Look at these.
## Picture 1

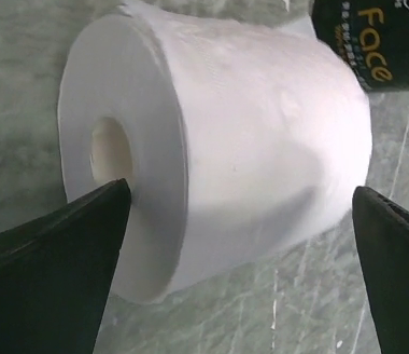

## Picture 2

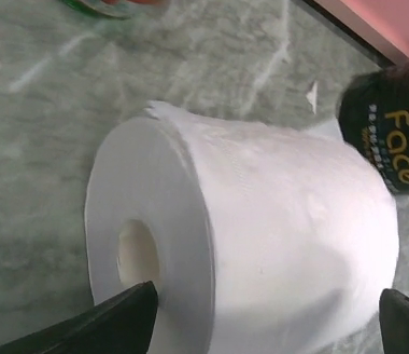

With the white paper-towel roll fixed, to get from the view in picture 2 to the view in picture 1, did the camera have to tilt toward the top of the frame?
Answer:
No
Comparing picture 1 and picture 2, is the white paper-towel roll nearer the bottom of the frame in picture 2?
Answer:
Yes
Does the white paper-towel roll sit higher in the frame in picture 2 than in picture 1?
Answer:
No
